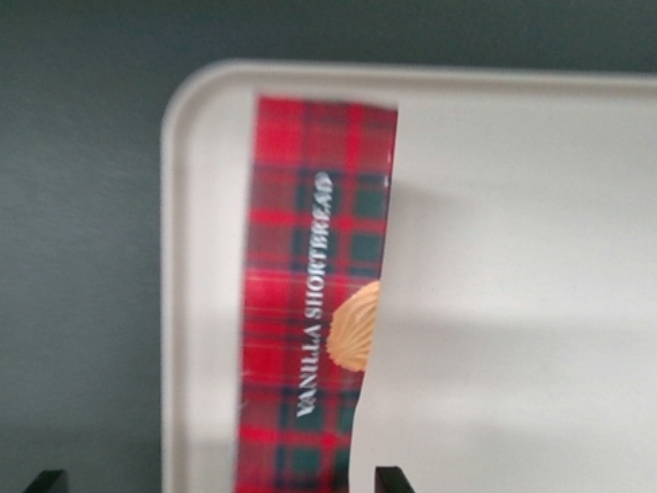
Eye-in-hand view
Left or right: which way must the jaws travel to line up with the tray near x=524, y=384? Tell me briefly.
Right, I think.
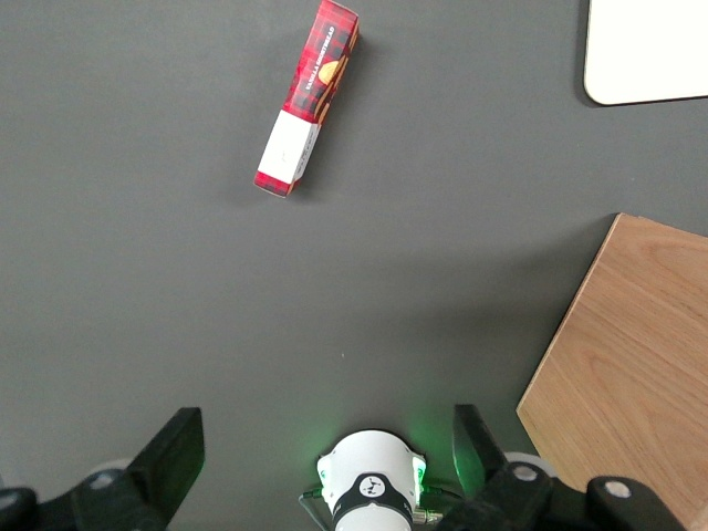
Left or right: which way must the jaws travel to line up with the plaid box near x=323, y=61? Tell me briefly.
Left, I think.
